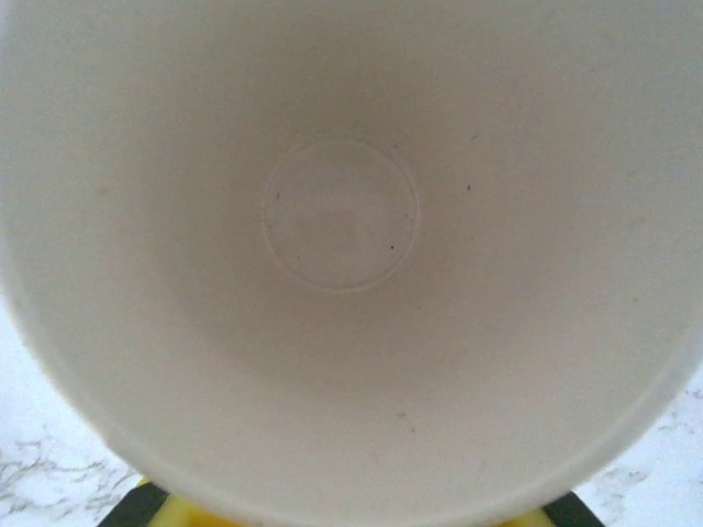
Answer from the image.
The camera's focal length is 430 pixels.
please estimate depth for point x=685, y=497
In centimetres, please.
19.6
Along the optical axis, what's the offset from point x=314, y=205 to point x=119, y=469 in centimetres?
3.4
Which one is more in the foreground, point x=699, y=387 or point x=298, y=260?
point x=298, y=260
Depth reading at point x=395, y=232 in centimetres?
14.0
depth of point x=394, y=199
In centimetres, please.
13.9
